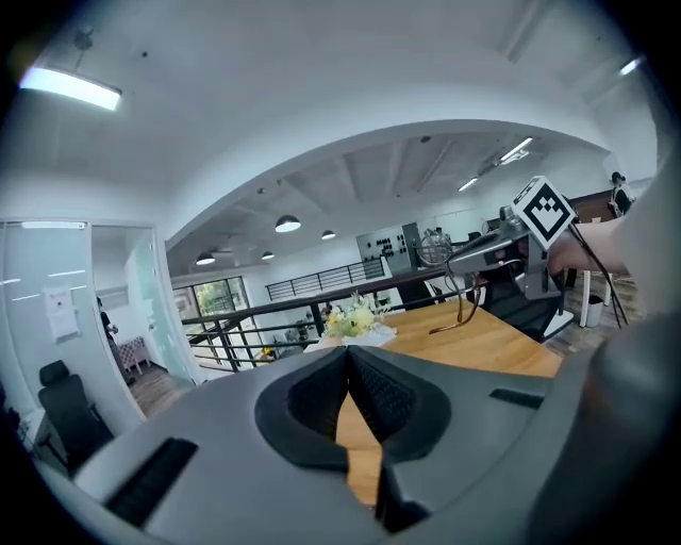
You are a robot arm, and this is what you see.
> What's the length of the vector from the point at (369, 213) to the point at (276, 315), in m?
6.27
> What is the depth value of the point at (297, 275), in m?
7.99
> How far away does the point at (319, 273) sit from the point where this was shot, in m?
7.75
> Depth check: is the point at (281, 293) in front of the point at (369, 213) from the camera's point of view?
No.
